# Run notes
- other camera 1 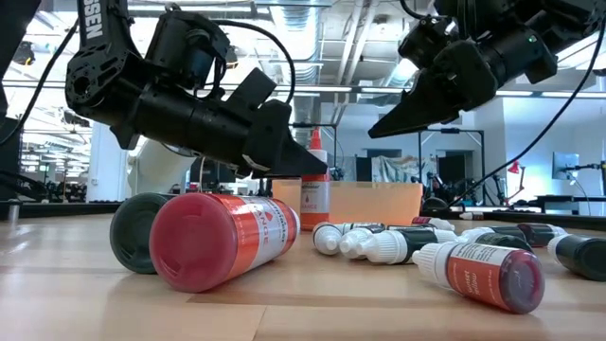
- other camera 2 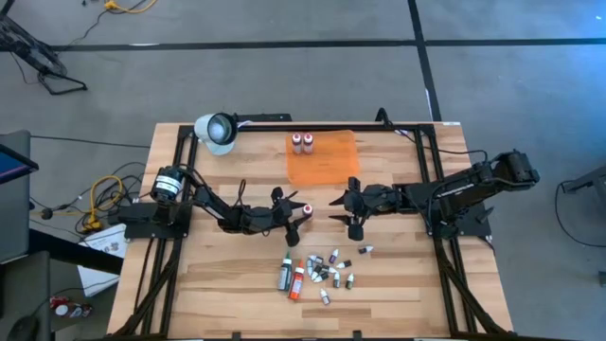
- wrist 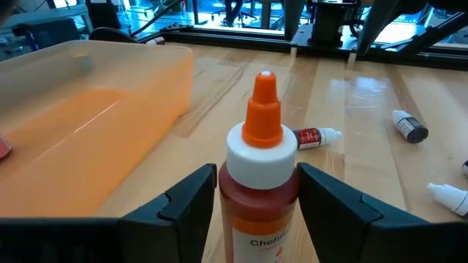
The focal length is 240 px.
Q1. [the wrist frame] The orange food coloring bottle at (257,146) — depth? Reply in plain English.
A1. About 8.3 centimeters from the camera.

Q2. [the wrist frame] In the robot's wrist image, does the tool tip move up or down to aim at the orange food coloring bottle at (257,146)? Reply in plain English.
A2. It's up.

